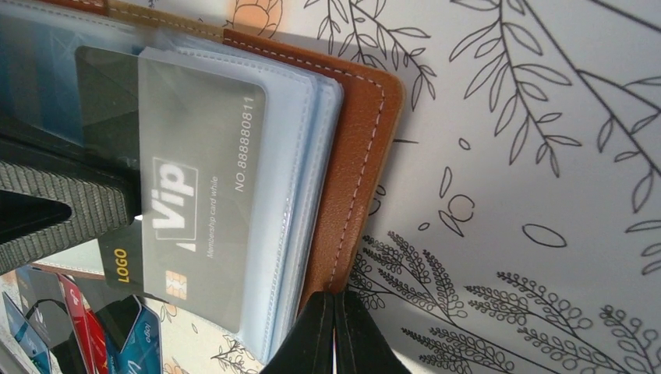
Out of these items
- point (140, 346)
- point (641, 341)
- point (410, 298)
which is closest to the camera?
point (641, 341)

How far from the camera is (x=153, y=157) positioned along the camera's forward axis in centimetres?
9.9

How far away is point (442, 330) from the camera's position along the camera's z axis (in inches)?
3.25

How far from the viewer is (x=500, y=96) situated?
0.065 meters

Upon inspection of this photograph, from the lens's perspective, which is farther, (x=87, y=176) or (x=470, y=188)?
(x=87, y=176)

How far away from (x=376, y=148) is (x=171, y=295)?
0.092 meters

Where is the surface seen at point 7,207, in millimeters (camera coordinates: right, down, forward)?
(-100, 5, 102)

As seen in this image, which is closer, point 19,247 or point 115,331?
point 19,247

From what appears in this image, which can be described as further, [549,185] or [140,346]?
[140,346]

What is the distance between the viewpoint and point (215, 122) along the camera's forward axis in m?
0.089

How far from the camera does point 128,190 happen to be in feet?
0.335

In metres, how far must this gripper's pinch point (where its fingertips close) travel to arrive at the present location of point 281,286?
0.018

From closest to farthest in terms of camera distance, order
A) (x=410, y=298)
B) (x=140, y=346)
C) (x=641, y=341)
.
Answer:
1. (x=641, y=341)
2. (x=410, y=298)
3. (x=140, y=346)

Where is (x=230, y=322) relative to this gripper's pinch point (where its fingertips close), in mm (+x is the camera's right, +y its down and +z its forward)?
(-36, 11, 17)

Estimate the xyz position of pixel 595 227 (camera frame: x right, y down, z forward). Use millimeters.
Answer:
(49, 7, 61)

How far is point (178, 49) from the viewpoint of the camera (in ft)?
0.293

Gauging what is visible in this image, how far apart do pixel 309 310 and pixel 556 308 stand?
0.052 metres

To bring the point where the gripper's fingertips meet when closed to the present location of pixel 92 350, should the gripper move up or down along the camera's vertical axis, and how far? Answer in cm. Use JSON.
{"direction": "down", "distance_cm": 6.9}

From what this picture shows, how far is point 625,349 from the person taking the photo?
0.063m

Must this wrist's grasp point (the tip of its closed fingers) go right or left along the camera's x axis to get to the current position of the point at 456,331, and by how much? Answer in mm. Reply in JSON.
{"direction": "right", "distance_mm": 28}

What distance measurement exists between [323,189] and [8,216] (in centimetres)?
9.7

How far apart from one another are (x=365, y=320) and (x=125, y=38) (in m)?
0.097

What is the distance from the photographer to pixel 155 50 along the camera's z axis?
9.0 cm

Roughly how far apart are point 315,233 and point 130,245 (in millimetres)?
69

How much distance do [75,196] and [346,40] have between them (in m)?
0.087

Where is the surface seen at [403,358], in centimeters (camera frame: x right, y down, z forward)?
(1.9, 4.6, 9.0)

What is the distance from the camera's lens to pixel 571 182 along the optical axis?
0.203 ft
